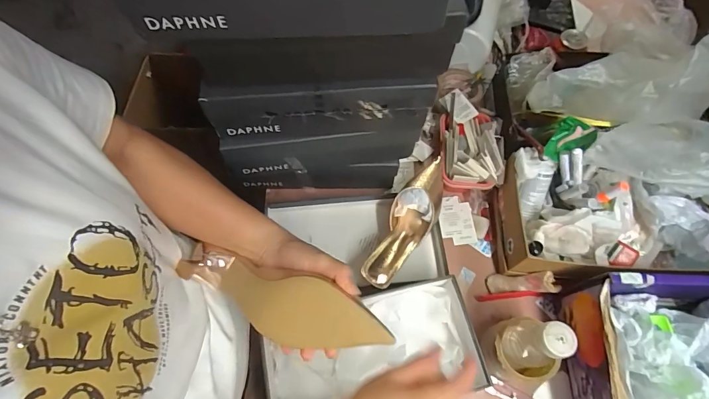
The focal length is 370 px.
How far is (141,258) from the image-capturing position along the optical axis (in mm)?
279

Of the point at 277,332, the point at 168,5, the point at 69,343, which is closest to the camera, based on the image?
the point at 69,343

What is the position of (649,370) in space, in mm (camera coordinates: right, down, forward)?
(365, 211, 460)

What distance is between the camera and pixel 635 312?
512mm

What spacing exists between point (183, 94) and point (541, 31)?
1128 millimetres

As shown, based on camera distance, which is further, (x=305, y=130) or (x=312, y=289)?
(x=305, y=130)

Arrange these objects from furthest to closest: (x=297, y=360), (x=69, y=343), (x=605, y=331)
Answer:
(x=297, y=360) → (x=605, y=331) → (x=69, y=343)

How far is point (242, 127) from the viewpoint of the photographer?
0.515 metres

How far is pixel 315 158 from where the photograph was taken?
1.979 ft

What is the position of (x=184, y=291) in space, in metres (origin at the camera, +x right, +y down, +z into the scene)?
(-0.173, 0.093, 0.378)

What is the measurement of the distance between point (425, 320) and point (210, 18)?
486mm

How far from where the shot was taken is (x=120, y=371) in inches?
9.69

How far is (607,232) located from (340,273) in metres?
0.440

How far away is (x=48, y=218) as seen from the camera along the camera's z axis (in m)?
0.219

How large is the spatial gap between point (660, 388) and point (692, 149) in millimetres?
339

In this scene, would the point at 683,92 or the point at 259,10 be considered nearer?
the point at 259,10

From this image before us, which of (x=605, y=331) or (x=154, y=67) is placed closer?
(x=605, y=331)

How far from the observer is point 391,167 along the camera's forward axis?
0.642 m

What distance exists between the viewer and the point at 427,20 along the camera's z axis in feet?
1.156

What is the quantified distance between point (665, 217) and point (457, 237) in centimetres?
31.2

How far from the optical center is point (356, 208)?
0.687m

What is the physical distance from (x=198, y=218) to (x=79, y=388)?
210 mm

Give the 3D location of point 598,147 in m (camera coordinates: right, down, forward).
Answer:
(0.365, -0.078, 0.557)
